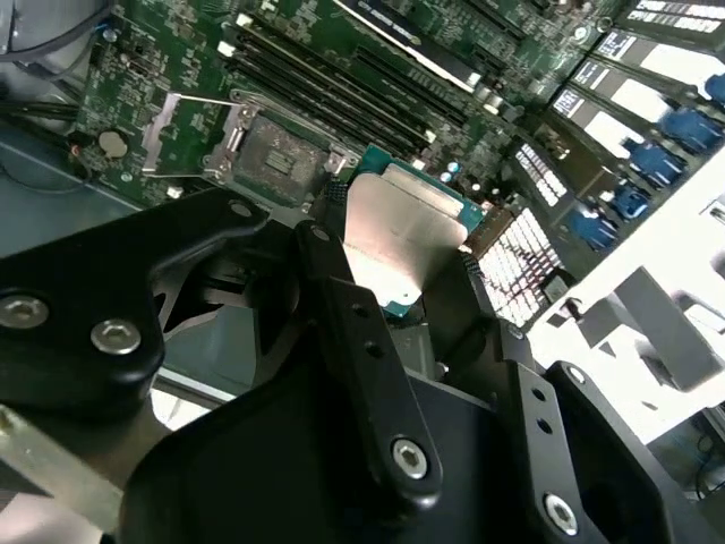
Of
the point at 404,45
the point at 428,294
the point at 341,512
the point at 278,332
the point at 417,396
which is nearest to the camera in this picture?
the point at 341,512

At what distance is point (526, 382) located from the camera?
0.094 meters

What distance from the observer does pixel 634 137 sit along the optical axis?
0.752 feet

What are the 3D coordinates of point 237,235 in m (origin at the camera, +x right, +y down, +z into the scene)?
(-0.028, -0.008, 0.101)

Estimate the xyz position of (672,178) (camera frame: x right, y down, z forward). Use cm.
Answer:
(14.1, -4.1, 20.1)

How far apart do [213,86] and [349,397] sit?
303 millimetres

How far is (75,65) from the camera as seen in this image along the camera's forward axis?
12.50 inches

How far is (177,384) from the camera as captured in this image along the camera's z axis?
261 mm

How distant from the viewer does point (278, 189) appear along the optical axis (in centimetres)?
35.1

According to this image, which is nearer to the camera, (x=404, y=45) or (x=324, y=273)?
(x=324, y=273)

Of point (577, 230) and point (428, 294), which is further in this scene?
point (577, 230)

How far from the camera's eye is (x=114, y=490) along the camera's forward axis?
5.5 centimetres

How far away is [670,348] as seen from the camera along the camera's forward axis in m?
0.317

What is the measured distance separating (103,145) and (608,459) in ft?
1.203

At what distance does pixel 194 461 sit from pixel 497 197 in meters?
0.324

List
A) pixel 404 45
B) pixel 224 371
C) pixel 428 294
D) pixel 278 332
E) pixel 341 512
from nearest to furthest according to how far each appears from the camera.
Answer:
1. pixel 341 512
2. pixel 278 332
3. pixel 428 294
4. pixel 404 45
5. pixel 224 371

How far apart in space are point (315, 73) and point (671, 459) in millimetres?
2268

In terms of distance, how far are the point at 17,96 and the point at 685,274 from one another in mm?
574

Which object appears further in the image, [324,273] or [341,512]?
[324,273]

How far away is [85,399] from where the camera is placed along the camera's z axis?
0.192ft

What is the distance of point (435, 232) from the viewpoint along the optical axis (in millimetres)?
148

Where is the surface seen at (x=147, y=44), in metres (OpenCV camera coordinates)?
(-0.143, -0.151, 0.299)

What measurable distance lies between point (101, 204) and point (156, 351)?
1.082ft
